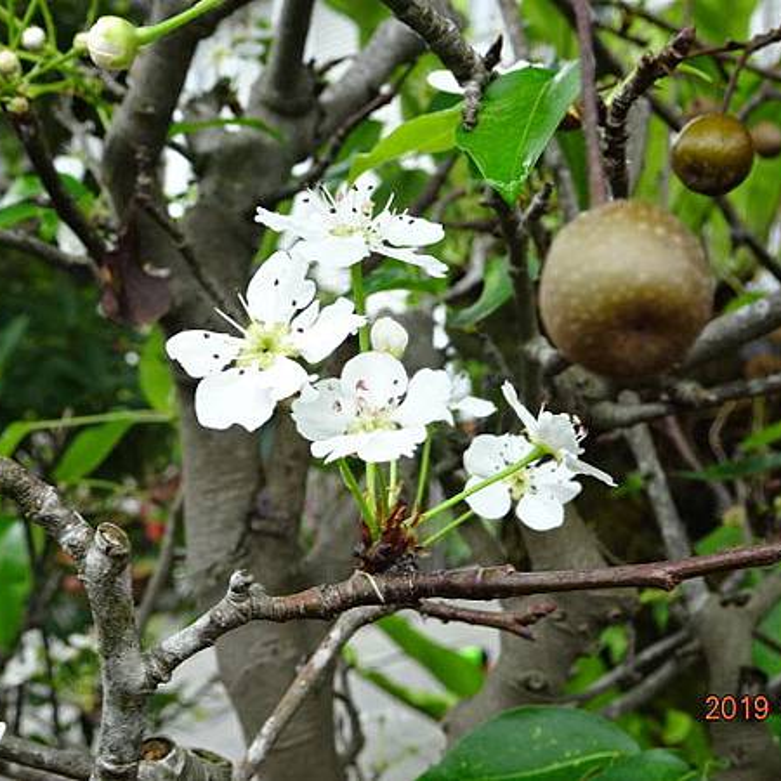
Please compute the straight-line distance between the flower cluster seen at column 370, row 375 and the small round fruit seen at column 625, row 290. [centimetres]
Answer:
About 4.7 cm apart.
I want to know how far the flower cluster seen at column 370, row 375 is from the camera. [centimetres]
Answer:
Depth: 26.5 cm.
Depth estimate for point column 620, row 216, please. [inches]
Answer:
It's about 9.5 in away.
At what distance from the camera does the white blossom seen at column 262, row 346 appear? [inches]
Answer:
Looks like 10.3 in.
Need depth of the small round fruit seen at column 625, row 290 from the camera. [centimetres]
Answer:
It's roughly 23.7 cm from the lens.
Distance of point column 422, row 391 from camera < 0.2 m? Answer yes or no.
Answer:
no
